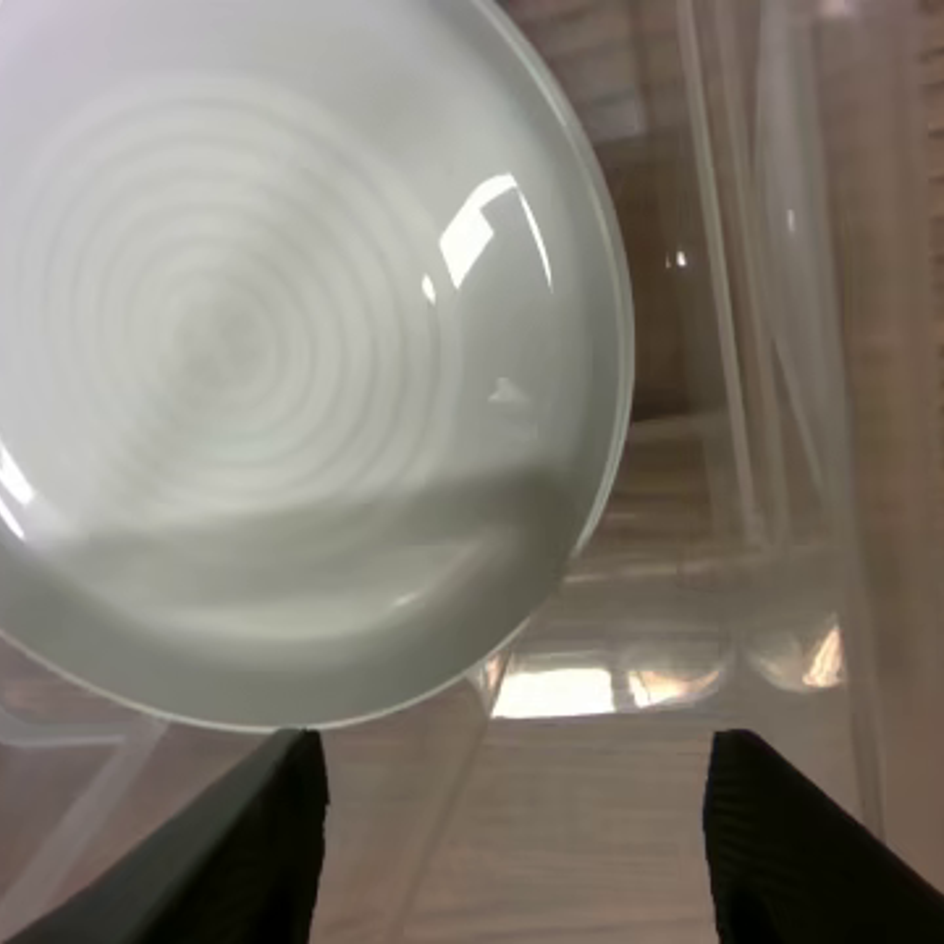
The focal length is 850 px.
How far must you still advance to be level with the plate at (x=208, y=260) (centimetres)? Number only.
13.0

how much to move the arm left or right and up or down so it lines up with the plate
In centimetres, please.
left by 7.0, up by 3.3

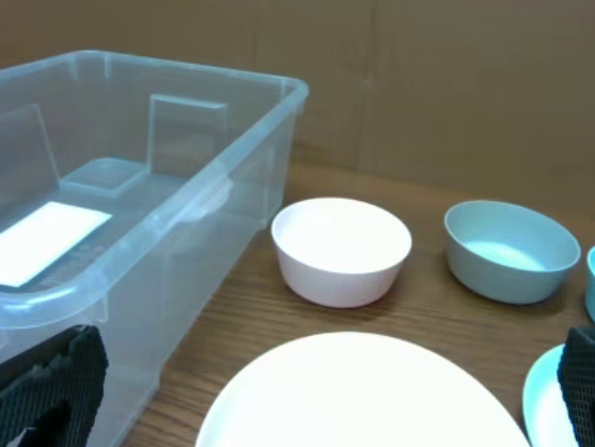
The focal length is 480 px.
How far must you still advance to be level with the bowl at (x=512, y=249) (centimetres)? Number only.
34.3

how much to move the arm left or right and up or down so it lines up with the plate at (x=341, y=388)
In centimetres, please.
right by 0.9, down by 17.5

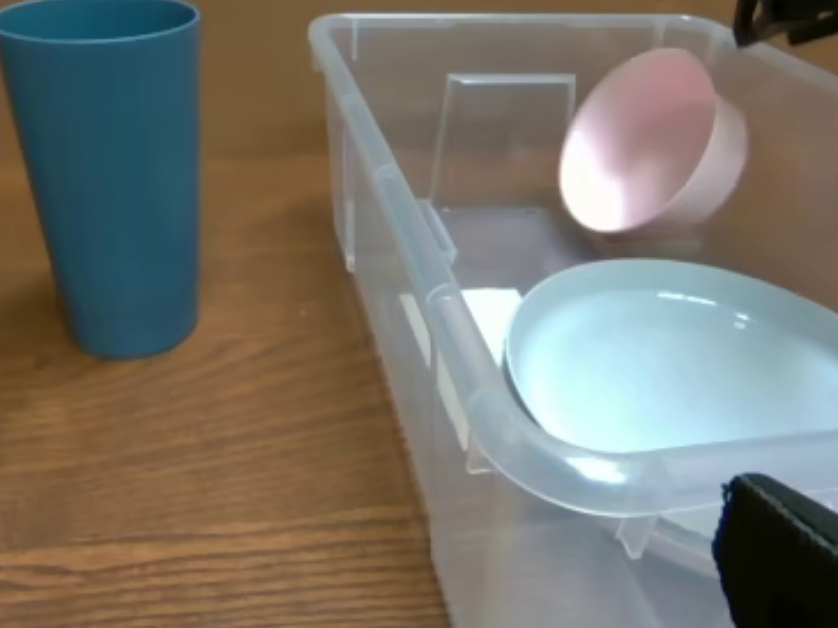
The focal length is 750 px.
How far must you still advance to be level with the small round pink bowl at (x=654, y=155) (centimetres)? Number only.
36.1

